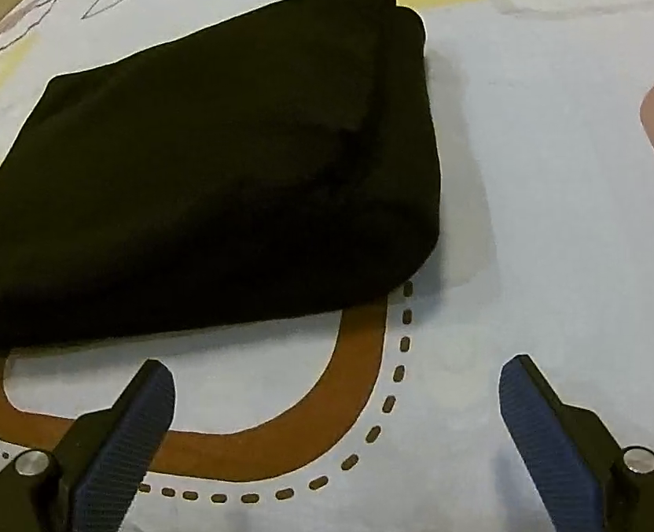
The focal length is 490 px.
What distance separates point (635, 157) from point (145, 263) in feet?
0.686

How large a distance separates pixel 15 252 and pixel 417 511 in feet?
0.705

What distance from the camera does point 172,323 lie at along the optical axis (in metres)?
0.199

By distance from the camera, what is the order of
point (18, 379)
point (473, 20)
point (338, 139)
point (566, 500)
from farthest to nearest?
point (473, 20)
point (18, 379)
point (338, 139)
point (566, 500)

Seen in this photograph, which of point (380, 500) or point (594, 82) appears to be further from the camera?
point (594, 82)

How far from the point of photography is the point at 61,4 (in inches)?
30.70

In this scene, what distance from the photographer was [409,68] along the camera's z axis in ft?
0.658

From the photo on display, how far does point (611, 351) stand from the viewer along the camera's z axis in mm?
141

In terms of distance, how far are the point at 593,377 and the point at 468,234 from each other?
0.075 m

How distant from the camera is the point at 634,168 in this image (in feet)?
0.568

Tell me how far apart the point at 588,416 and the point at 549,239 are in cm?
10.1

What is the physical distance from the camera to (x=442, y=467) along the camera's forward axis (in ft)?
0.462

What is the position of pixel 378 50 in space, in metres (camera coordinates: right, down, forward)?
(0.022, -0.093, 0.194)

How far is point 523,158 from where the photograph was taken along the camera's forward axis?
196mm

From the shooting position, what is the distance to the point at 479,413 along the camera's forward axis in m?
0.147

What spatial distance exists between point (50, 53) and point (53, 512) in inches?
28.09

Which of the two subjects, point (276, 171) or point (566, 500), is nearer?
point (566, 500)

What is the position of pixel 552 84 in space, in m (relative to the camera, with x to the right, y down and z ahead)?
(0.115, -0.091, 0.215)

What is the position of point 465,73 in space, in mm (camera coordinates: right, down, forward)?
(75, -103, 239)

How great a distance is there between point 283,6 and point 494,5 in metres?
0.141

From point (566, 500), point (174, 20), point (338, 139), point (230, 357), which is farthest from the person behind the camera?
point (174, 20)

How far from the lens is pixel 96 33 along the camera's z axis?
1.736ft

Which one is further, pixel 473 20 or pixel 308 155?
pixel 473 20
